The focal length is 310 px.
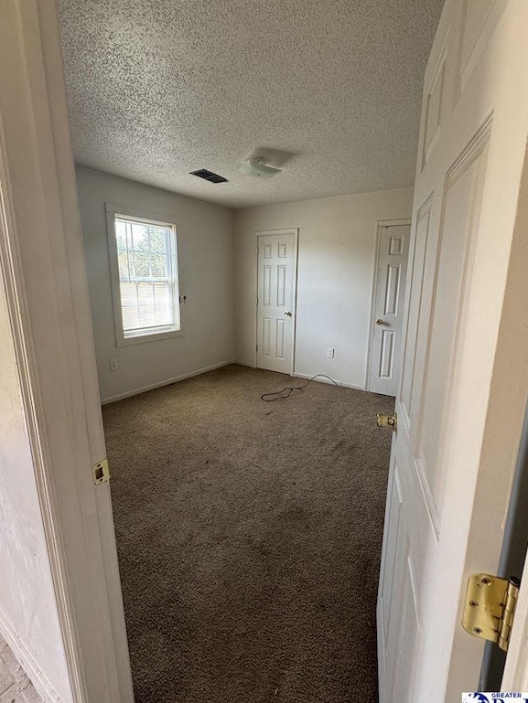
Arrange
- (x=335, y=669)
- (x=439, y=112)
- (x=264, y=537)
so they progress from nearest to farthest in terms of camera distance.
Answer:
(x=439, y=112) → (x=335, y=669) → (x=264, y=537)

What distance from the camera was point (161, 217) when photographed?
12.0 ft

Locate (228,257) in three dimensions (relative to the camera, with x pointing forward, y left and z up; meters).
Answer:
(4.65, 0.54, 1.46)

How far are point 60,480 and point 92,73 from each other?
6.47 feet

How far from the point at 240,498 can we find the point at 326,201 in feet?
11.4

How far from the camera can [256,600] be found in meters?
1.45

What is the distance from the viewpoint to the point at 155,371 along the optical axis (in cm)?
396

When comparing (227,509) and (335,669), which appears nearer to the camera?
(335,669)

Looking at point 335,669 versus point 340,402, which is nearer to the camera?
point 335,669

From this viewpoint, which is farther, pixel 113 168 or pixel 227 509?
pixel 113 168

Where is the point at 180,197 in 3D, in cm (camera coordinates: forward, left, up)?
(383, 105, 196)

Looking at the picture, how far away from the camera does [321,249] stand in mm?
3947

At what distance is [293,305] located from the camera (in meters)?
4.33

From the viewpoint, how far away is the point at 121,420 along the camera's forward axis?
3132 mm

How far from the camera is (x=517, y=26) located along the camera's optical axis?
1.03 ft

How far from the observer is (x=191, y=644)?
129 centimetres

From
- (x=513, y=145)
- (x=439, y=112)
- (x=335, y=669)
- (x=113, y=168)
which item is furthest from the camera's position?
(x=113, y=168)

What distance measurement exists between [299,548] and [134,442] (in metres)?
1.69

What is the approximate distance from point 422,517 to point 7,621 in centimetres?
158

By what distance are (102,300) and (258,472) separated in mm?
2389

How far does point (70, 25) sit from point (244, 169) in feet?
5.02

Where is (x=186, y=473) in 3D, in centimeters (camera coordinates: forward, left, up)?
(233, 57, -89)

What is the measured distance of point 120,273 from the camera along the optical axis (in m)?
3.44
